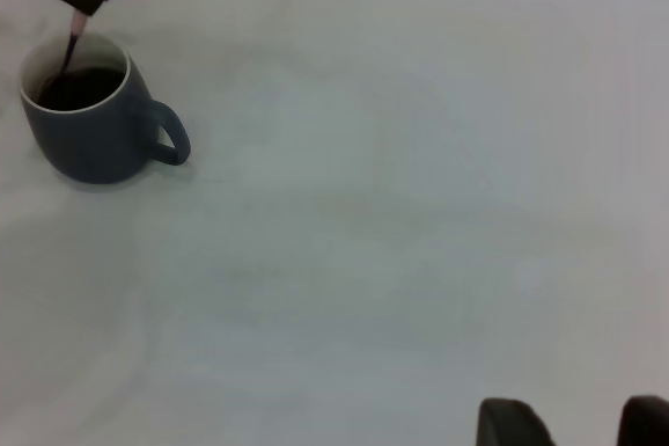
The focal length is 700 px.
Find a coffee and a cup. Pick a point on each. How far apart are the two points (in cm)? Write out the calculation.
Coffee: pixel (79, 89), depth ≈ 56.6 cm
Cup: pixel (104, 141), depth ≈ 53.9 cm
Difference across the image ≈ 5.3 cm
Depth difference = 56.6 - 53.9 = 2.7 cm
Total distance = √(difference across the image² + depth difference²) = √(5.3² + 2.7²) = 5.9 cm
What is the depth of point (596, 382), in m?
0.502
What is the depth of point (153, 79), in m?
0.643
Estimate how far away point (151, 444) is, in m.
0.476
